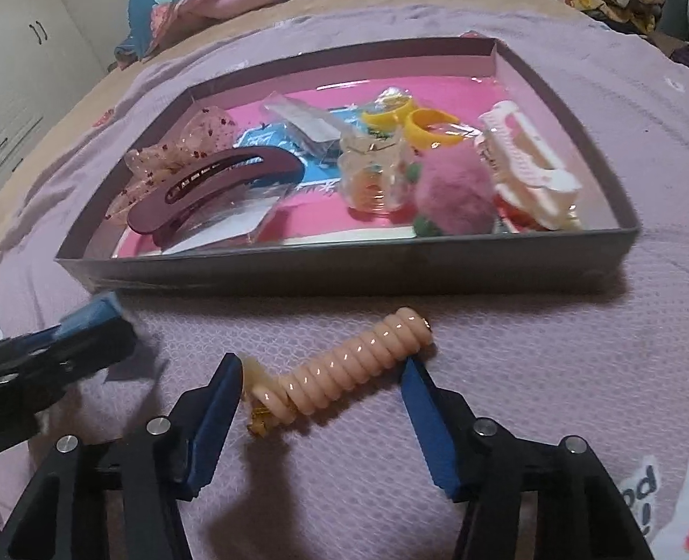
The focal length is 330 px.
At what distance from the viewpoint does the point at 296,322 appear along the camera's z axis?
136mm

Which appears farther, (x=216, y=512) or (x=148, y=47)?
(x=148, y=47)

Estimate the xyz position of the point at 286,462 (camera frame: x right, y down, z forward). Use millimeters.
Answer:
(-21, 67, 108)

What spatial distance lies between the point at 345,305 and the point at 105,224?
0.619 feet

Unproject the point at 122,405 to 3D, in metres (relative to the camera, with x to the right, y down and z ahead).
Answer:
(-0.110, 0.064, 0.130)

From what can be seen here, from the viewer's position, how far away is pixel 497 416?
10.2 cm

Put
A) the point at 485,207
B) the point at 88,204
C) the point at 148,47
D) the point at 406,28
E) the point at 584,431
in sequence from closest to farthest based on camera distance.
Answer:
the point at 584,431
the point at 485,207
the point at 88,204
the point at 406,28
the point at 148,47

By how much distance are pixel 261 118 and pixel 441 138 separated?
0.535 ft

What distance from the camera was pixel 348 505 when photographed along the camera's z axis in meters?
0.096

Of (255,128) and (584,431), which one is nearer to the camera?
(584,431)

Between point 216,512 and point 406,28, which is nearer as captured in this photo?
point 216,512

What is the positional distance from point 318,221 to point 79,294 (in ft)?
0.596

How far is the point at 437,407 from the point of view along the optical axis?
0.281ft

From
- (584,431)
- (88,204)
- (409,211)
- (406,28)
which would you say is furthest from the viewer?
(406,28)

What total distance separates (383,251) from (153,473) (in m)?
0.092

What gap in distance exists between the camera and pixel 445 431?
7.7 centimetres

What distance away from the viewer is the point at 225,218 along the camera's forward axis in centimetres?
16.5

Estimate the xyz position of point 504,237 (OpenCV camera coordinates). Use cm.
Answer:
(5.1, -1.3, 9.7)

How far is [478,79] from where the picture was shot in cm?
23.0

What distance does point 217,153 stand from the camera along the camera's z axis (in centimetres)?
17.4

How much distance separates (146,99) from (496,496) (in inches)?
22.91

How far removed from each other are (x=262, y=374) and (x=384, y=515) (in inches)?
2.77

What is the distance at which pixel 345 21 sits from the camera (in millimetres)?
392
